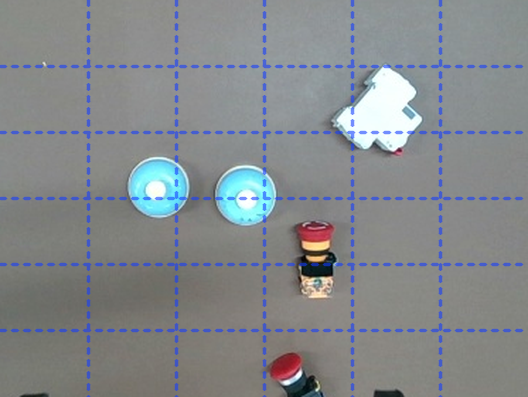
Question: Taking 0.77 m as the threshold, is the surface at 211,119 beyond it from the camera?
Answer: no

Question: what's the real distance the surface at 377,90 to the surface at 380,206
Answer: 0.127 m

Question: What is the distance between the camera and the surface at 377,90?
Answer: 0.547 m

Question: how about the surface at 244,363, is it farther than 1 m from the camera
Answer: no

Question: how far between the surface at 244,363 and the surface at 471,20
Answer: 0.442 m

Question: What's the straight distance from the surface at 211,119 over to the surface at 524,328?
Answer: 0.421 m

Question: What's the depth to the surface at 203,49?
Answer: 0.567 m

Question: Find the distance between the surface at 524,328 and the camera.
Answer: 0.624 m

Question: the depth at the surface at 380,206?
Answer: 0.598 m

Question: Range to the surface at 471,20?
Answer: 0.575 m

